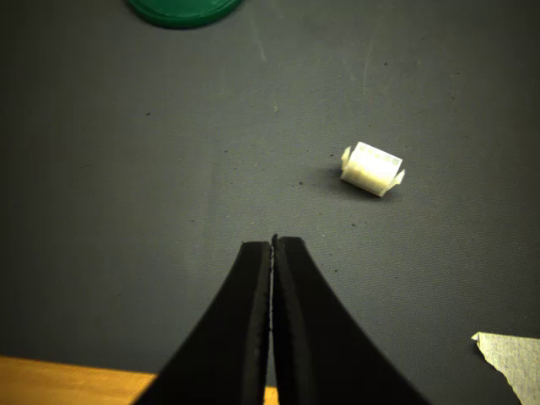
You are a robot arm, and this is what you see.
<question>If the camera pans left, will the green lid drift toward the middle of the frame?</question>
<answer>yes</answer>
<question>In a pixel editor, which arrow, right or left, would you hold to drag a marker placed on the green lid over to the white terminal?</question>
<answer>right</answer>
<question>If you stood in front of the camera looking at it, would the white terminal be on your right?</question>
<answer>no</answer>
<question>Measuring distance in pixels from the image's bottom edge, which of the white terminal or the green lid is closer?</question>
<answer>the white terminal</answer>
